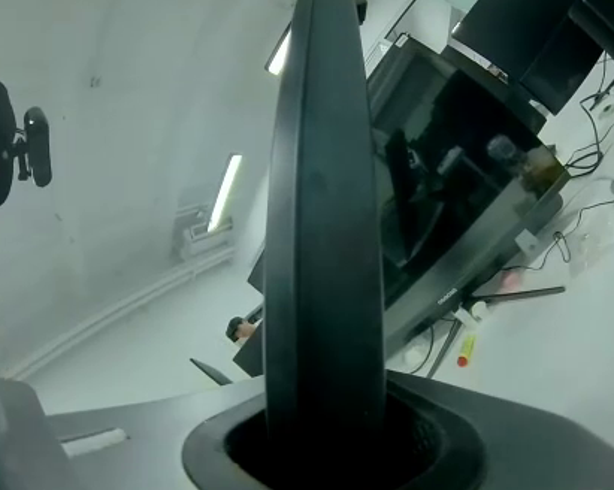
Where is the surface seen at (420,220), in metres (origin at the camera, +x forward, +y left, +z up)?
(0.359, -0.196, 0.044)

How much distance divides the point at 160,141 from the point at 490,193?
3247 millimetres

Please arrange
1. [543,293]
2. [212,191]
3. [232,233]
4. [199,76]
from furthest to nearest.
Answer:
[232,233]
[212,191]
[199,76]
[543,293]

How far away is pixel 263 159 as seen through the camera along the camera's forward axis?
3.761 m

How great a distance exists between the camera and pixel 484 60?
1.358 feet

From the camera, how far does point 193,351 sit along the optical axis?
289.0 centimetres

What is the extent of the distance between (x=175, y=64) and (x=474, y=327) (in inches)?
126.46

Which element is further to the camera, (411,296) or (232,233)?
(232,233)

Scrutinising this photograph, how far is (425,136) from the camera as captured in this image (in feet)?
1.035

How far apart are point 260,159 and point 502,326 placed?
157.89 inches

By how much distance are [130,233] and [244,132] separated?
225.0 centimetres

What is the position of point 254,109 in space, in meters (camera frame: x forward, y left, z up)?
(3.248, 0.858, 2.099)

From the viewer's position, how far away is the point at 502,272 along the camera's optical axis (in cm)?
38.2

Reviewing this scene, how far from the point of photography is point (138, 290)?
276.2 cm

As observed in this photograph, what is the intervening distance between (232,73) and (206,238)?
8.245 feet

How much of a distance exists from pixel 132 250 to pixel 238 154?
2.070 metres

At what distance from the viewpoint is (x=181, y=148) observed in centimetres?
276.5

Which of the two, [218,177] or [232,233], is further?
[232,233]

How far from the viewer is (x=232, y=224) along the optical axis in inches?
168.79

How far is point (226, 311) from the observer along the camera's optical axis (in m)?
3.619

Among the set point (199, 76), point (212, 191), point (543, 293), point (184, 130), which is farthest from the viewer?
point (212, 191)

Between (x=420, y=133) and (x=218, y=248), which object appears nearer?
(x=420, y=133)

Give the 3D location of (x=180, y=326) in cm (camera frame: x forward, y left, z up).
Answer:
(307.4, 189.8, -117.6)
